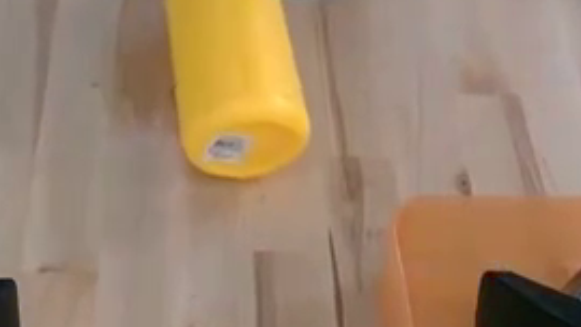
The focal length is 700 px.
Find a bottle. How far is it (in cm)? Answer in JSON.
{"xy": [237, 89], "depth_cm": 36.8}
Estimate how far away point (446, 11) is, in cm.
48.6
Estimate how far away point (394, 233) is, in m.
0.331
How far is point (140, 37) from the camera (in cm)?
47.6
